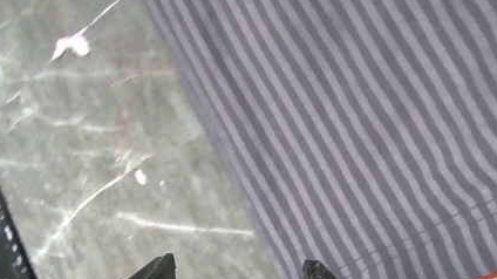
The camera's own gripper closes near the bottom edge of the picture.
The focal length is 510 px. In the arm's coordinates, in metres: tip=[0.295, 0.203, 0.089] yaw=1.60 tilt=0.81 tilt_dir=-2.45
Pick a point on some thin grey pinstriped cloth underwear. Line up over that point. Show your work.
Thin grey pinstriped cloth underwear: at (434, 76)
Going straight down, the gripper lands at: (345, 209)
Error right in the picture ≈ 0.032 m
Error up in the picture ≈ 0.054 m
Picture right, in the arm's axes = (cos(yaw), sin(yaw)) = (cos(1.60), sin(1.60)) = (-0.029, 1.000)
Picture up, in the arm's axes = (-sin(yaw), cos(yaw)) = (-1.000, -0.029)
Move = error right × picture right + error up × picture up = 0.032 × (-0.029, 1.000) + 0.054 × (-1.000, -0.029) = (-0.055, 0.030) m
Goal = tip + move = (0.295, 0.203) + (-0.055, 0.030) = (0.240, 0.233) m
Distance to move = √((-0.055)² + 0.030²) = 0.063 m
Already lined up (within 0.02 m)? 0.063 ≥ 0.02, so no
